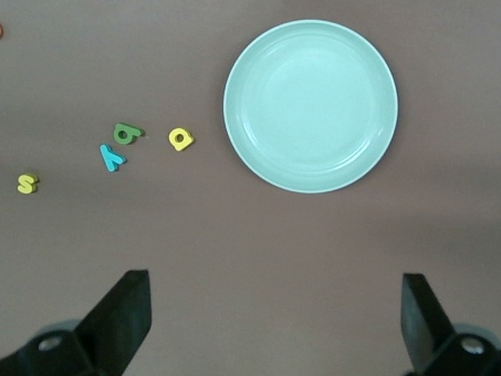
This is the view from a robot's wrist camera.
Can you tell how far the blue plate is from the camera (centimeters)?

50.5 centimetres

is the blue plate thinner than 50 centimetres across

Yes

